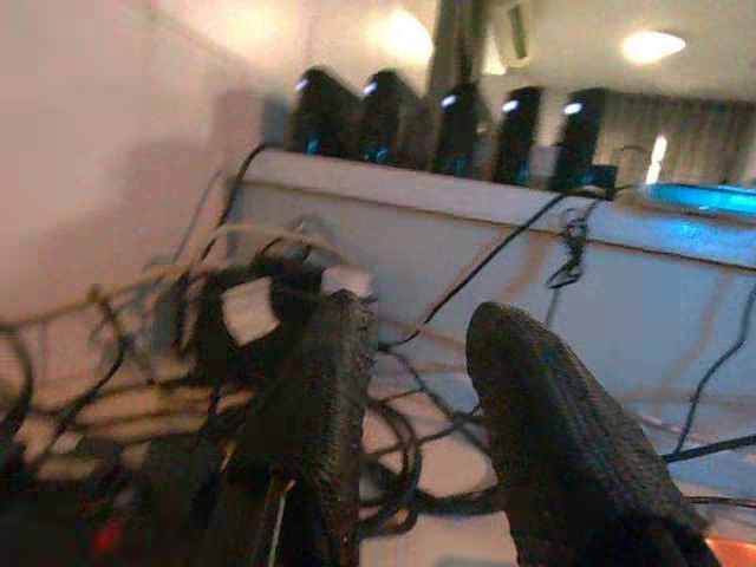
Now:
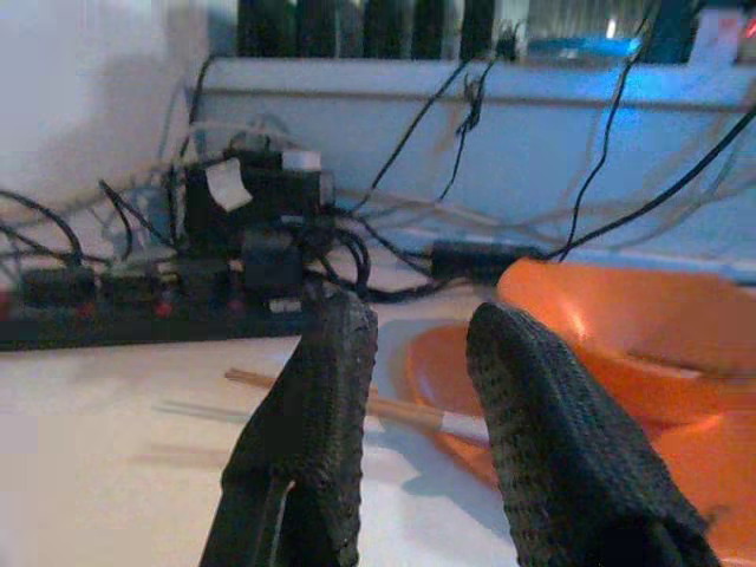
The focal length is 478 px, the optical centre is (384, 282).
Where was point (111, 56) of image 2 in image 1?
[142, 138]
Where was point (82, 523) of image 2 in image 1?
out of view
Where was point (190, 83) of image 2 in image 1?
[230, 176]
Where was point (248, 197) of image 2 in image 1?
[272, 325]
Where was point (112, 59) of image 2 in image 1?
[143, 142]
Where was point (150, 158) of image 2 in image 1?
[164, 259]
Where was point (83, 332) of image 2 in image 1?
out of view
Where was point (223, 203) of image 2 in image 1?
[240, 333]
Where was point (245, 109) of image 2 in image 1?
[287, 208]
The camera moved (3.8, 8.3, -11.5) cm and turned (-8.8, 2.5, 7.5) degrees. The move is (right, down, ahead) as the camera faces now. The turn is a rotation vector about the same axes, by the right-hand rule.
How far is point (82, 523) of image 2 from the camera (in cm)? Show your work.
Same point in image 1: out of view, so can't triangulate
Depth by eye: about 20.5 cm
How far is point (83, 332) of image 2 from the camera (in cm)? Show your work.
Same point in image 1: out of view, so can't triangulate
Depth by eye: about 34.3 cm
